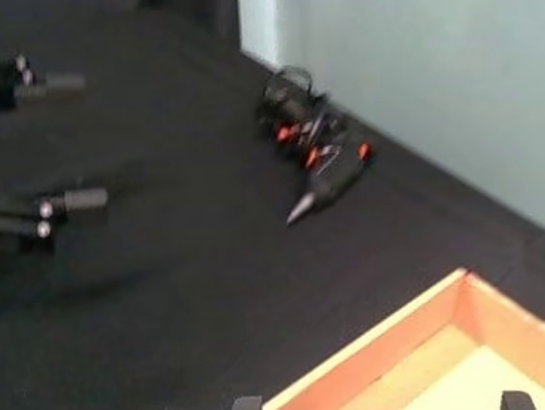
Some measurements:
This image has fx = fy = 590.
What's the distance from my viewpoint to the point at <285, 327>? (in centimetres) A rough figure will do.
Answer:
34 cm
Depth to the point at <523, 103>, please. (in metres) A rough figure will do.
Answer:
0.70 m
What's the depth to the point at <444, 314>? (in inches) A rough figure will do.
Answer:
13 in
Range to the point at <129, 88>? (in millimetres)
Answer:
578 mm
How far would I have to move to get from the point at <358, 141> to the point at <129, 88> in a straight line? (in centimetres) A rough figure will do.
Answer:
24 cm
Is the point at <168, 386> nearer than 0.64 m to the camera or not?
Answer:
Yep
